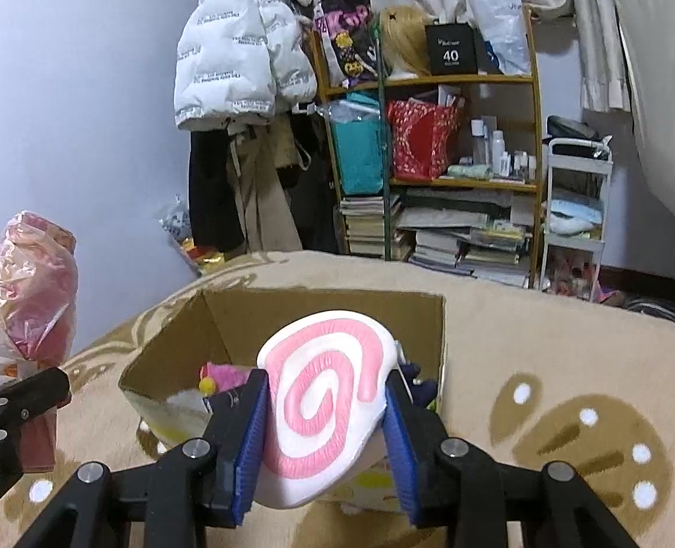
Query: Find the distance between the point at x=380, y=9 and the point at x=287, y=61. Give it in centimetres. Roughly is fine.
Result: 41 centimetres.
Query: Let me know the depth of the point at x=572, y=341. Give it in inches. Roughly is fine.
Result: 14 inches.
